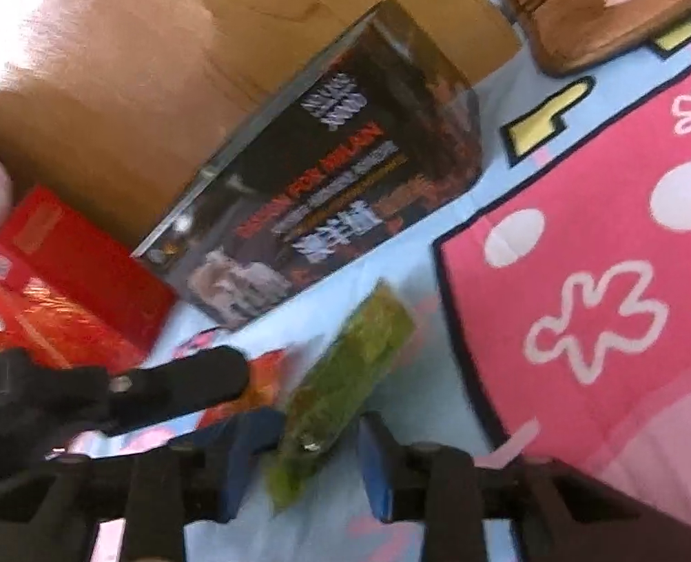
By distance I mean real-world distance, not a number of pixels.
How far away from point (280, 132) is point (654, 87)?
0.164 m

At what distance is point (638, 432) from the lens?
9.9 centimetres

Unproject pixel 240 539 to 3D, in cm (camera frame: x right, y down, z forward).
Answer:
(-4.0, 10.2, 18.0)

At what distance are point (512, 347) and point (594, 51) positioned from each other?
0.521 ft

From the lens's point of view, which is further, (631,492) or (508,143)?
(508,143)

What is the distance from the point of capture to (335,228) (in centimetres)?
25.8

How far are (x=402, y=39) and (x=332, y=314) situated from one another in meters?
0.144

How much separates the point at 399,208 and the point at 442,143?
0.039 metres

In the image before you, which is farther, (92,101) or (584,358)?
(92,101)

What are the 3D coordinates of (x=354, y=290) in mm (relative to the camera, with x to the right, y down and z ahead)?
(4, 5, 244)

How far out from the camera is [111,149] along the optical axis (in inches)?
17.33

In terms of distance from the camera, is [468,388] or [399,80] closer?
[468,388]

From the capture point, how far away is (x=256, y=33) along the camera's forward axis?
1.157 ft

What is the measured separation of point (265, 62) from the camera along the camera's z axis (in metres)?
0.371

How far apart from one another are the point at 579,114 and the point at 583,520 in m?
0.177

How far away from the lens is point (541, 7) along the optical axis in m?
0.288

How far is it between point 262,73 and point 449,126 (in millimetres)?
212

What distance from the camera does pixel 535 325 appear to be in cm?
14.6

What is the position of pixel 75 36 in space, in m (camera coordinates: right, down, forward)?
(-0.223, -0.211, 0.354)

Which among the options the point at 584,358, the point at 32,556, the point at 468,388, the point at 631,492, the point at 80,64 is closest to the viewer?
the point at 32,556

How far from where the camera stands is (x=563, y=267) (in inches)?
5.95

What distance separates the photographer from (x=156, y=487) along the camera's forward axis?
0.074 m

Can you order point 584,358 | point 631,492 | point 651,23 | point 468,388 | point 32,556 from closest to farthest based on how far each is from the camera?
point 32,556, point 631,492, point 584,358, point 468,388, point 651,23
